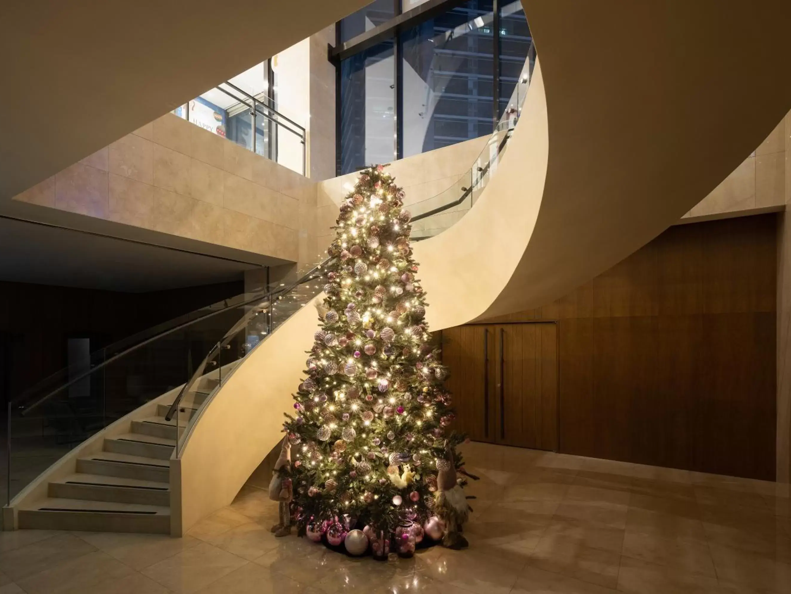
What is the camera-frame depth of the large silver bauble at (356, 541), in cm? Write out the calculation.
Edges: (356, 529), (356, 556)
Physical size parallel to the image plane ≈ 23.2 cm
Size in pixels = 556 - 529 = 27 px
Focal length ≈ 470 px
Depth = focal length × physical size / size in pixels = 470 × 23.2 / 27 = 403.9 cm
